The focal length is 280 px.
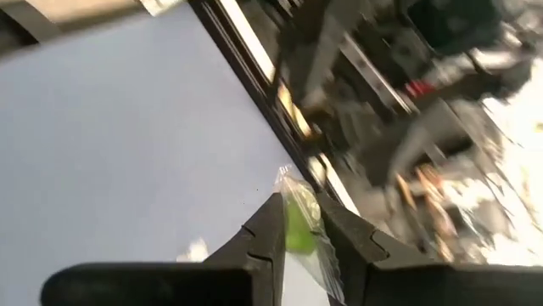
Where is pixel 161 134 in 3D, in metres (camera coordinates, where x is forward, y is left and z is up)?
(0.311, 0.127, 0.022)

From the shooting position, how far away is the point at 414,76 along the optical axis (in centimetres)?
18.8

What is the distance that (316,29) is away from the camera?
158 mm

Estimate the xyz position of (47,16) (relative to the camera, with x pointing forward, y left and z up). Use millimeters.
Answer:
(243, 202, 123)

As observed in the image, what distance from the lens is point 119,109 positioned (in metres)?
0.275

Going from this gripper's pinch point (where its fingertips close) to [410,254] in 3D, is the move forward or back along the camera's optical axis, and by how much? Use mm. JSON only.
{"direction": "back", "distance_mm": 47}

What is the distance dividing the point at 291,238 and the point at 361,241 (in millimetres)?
31

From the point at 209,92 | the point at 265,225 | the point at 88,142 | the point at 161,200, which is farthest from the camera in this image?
the point at 209,92

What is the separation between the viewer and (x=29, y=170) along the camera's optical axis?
0.198m

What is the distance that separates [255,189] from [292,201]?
1.121ft

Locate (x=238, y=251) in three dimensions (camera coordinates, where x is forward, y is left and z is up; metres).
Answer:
(0.061, 0.008, -0.021)

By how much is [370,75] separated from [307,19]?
2.33 inches

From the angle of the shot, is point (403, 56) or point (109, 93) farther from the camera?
point (109, 93)

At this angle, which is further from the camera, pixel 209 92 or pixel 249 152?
pixel 249 152

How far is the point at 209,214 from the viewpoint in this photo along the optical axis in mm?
334

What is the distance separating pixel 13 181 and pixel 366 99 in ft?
0.842

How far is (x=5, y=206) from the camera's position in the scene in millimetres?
182

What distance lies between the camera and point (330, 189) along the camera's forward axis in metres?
0.677

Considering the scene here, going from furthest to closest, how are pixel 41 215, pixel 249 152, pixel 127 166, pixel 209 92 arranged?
pixel 249 152
pixel 209 92
pixel 127 166
pixel 41 215

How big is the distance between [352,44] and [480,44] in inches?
2.99

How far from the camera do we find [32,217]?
19.2cm

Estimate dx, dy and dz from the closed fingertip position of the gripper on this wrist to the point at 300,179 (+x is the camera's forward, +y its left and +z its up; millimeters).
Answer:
(479, -45, -35)

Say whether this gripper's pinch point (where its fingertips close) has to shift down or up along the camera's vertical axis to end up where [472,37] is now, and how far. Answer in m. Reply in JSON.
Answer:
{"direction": "up", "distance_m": 0.090}

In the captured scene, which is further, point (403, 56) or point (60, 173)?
point (60, 173)

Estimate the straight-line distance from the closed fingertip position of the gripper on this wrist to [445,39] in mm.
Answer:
150

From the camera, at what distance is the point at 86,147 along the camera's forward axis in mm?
237

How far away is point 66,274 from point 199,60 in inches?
16.55
